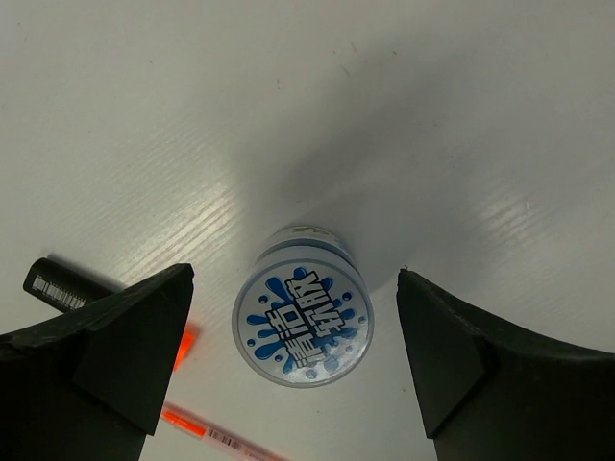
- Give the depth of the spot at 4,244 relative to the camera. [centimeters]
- Roughly 22.8 cm.
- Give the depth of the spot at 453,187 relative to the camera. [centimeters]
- Roughly 22.4 cm.
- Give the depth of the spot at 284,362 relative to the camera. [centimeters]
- Roughly 17.0 cm.
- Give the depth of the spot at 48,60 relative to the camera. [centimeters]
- Roughly 20.7 cm.
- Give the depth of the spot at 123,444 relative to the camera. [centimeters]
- Roughly 9.7 cm.
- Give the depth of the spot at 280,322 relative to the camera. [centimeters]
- Roughly 16.6 cm.
